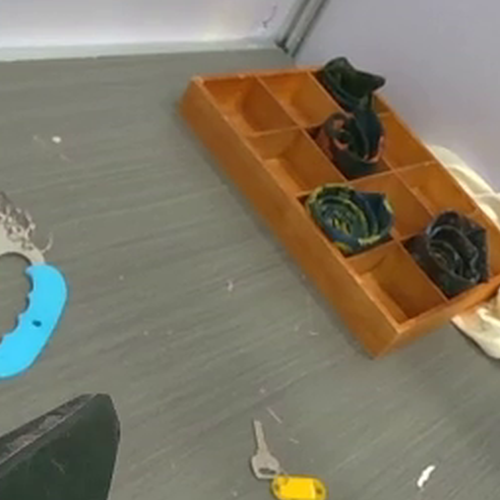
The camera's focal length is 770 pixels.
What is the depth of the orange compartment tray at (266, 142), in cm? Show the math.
True size ≈ 35.3 cm
Opposite edges: (250, 73), (453, 313)
Size in the image = √((453 - 250)² + (313 - 73)²) = 314 px
Depth = focal length × true size / size in the image = 770 × 35.3 / 314 = 86.6 cm
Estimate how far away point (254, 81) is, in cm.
86.0
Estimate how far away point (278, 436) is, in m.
0.638
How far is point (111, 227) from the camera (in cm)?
68.0
